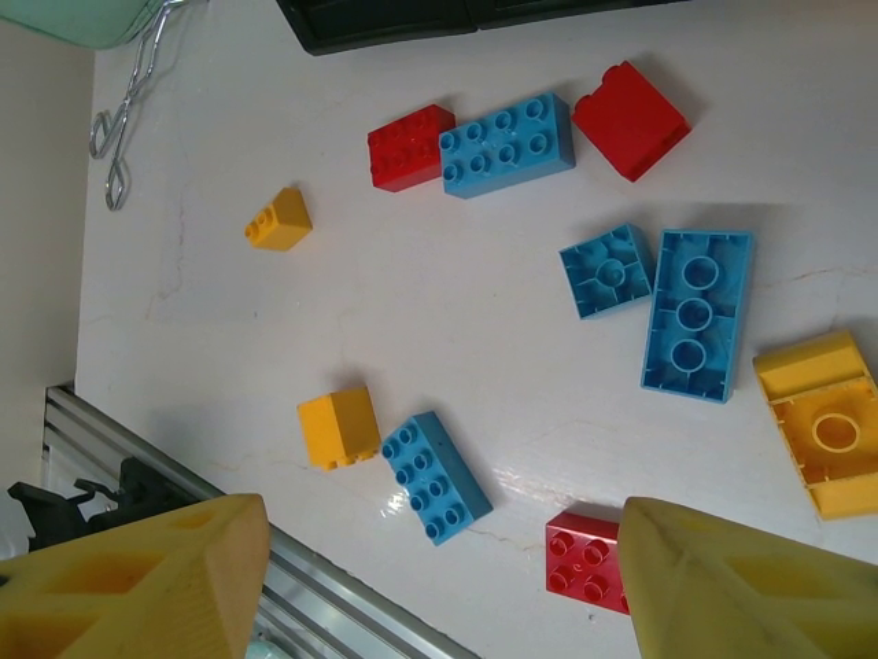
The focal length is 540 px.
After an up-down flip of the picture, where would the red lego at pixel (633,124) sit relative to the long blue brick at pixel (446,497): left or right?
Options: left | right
right
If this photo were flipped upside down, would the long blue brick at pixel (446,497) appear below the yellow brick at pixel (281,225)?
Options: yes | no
no
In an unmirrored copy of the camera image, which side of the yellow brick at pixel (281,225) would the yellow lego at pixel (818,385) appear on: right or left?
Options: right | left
right
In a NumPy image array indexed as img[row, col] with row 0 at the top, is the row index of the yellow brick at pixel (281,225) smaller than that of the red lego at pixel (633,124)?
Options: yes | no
no
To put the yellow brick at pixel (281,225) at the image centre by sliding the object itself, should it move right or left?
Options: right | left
right
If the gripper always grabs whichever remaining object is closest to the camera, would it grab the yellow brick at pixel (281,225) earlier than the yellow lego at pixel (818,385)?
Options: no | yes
no
